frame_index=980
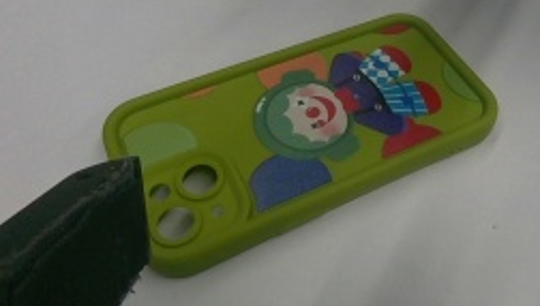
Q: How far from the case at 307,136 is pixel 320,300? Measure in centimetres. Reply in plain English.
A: Close to 6.2 centimeters.
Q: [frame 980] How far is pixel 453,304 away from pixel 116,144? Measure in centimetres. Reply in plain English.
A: The distance is about 13.5 centimeters.
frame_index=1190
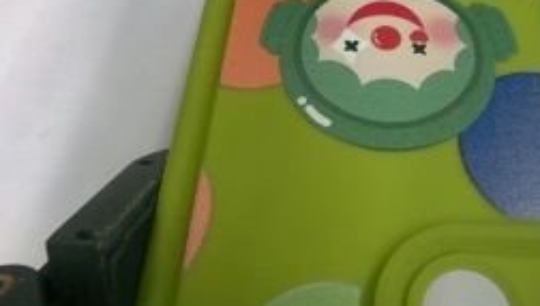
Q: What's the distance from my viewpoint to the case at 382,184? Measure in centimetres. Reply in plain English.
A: Maybe 7.0 centimeters.
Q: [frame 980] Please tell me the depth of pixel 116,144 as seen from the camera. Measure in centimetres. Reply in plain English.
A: It's roughly 18.3 centimeters from the lens.
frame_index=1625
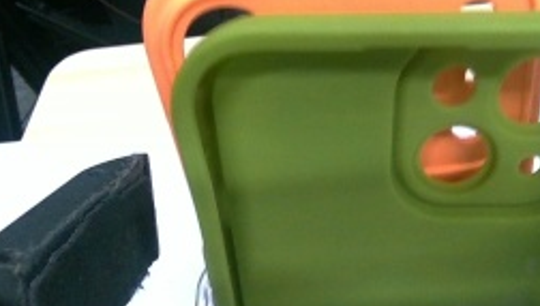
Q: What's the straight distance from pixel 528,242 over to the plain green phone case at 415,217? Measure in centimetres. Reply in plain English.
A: I'd say 2.2 centimeters.
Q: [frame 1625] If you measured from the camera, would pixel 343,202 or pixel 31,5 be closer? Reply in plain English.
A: Pixel 343,202 is closer.
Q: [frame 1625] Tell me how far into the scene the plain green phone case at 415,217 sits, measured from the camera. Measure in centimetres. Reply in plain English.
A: 9.0 centimeters or so.
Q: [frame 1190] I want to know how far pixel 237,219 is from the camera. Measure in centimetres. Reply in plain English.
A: Roughly 7.2 centimeters from the viewpoint.
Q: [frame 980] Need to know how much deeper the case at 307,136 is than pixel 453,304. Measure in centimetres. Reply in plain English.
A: Roughly 3.0 centimeters.
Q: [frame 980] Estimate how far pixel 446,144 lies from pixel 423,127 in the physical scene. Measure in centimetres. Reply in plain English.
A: roughly 1.2 centimeters
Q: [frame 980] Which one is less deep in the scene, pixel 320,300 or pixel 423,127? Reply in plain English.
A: Pixel 320,300 is closest.
